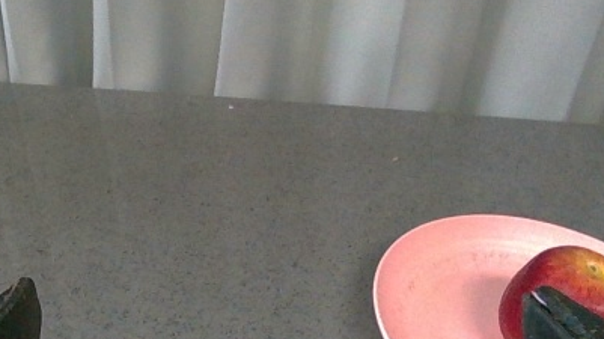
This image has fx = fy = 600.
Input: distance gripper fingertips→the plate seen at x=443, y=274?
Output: 15.8 in
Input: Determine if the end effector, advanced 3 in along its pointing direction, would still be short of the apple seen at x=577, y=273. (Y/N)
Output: Y
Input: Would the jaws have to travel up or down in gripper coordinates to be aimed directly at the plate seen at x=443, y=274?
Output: Down
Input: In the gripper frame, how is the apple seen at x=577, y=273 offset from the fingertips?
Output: Right 8.2 in / down 6.4 in / forward 8.1 in
